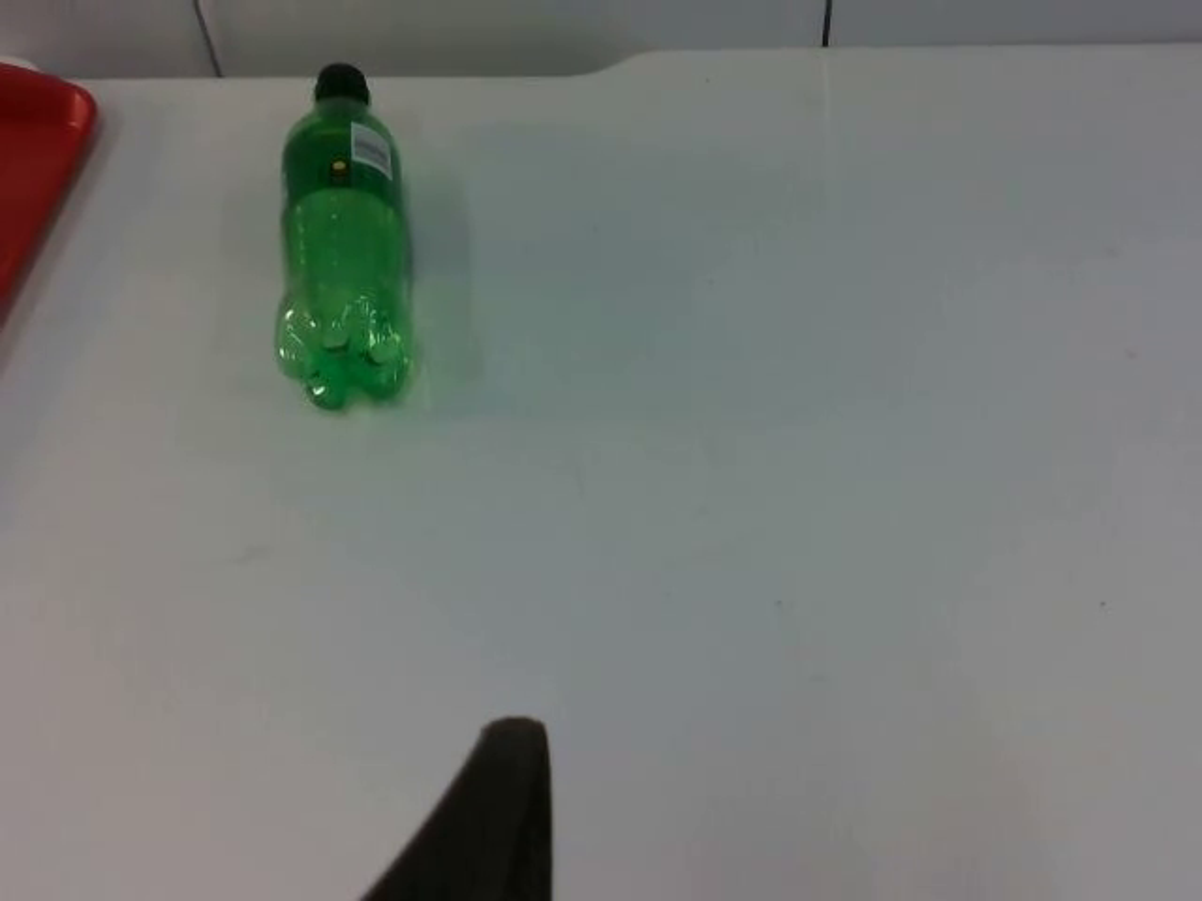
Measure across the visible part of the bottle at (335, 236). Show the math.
True span ≈ 6.1 cm
Opposite edges: (284, 236), (408, 236)
Apparent span = 408 - 284 = 124 px
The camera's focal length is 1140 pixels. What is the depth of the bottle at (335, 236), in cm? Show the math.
Depth = focal length × true span / apparent span = 1140 × 6.1 / 124 = 56.1 cm
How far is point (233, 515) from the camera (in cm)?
50.9
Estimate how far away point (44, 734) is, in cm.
44.3
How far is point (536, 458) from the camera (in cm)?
52.3
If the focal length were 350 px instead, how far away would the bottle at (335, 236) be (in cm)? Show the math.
Depth = focal length × true span / apparent span = 350 × 6.1 / 124 = 17.2 cm
